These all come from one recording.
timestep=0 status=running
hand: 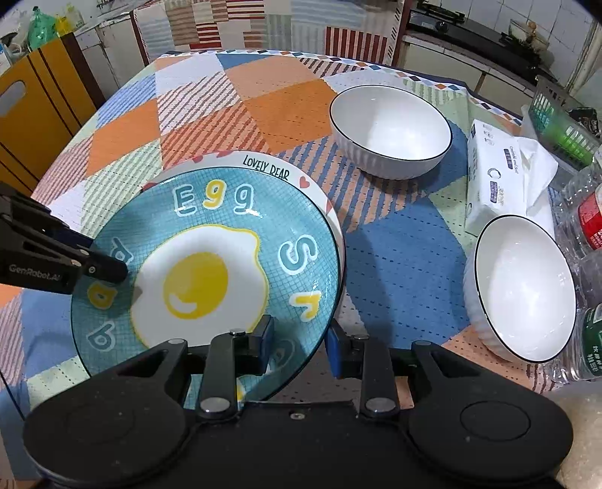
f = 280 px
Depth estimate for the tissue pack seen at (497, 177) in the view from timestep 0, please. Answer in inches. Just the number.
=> 8.9
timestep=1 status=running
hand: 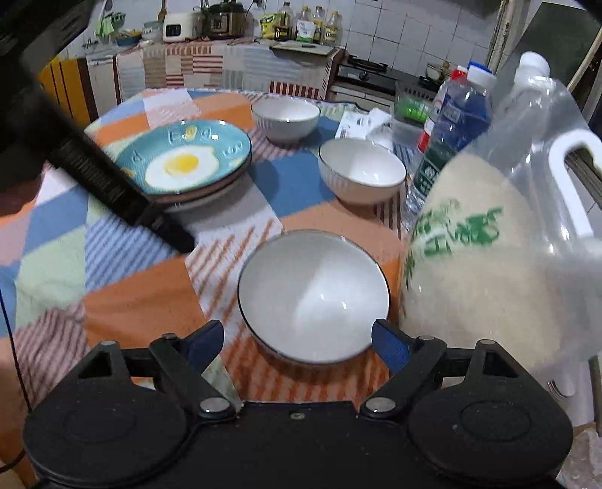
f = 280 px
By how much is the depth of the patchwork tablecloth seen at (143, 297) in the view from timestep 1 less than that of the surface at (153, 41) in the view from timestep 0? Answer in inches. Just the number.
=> 30.6
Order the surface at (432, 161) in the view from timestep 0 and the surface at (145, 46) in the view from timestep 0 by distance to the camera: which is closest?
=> surface at (432, 161) in the view from timestep 0
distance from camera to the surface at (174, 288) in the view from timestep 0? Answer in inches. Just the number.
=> 8.0
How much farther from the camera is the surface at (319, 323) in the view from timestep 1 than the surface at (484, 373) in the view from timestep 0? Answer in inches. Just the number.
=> 7.4
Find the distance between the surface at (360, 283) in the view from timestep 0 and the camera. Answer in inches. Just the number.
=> 9.3
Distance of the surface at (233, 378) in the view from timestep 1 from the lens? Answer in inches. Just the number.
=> 9.0
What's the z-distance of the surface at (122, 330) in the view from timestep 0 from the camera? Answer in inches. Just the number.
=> 6.9
